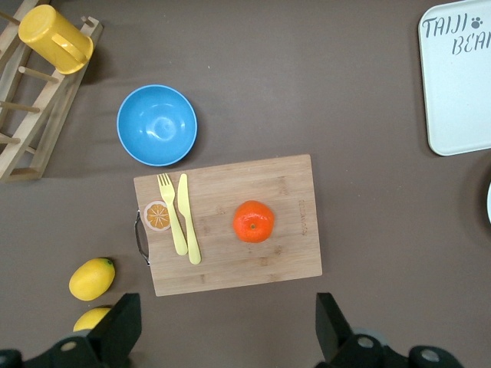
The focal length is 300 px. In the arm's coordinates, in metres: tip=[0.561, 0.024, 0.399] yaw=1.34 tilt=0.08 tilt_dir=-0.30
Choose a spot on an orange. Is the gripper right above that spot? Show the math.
Orange: at (253, 218)
Where the gripper would land: (243, 185)
Offset right in the image ~ 0.017 m
Offset up in the image ~ -0.045 m
Image right, in the arm's axes = (cos(yaw), sin(yaw)) = (cos(1.34), sin(1.34)) = (0.229, 0.973)
Image up, in the arm's axes = (-sin(yaw), cos(yaw)) = (-0.973, 0.229)
Move = offset right * image right + offset up * image up = 0.017 * (0.229, 0.973) + (-0.045) * (-0.973, 0.229) = (0.048, 0.006) m
New position = tip + move = (0.561, 0.024) + (0.048, 0.006) = (0.609, 0.030) m
Length of the move = sqrt(0.048**2 + 0.006**2) = 0.048 m
Lined up (within 0.02 m)? 0.048 >= 0.02, so no
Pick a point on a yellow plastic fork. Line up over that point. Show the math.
Yellow plastic fork: at (167, 193)
Where the gripper would land: (243, 185)
Offset right in the image ~ -0.138 m
Offset up in the image ~ -0.010 m
Image right, in the arm's axes = (cos(yaw), sin(yaw)) = (cos(1.34), sin(1.34)) = (0.229, 0.973)
Image up, in the arm's axes = (-sin(yaw), cos(yaw)) = (-0.973, 0.229)
Move = offset right * image right + offset up * image up = -0.138 * (0.229, 0.973) + (-0.010) * (-0.973, 0.229) = (-0.022, -0.137) m
New position = tip + move = (0.561, 0.024) + (-0.022, -0.137) = (0.539, -0.113) m
Length of the move = sqrt((-0.022)**2 + (-0.137)**2) = 0.139 m
Already lined up (within 0.02 m)? 0.139 >= 0.02, so no
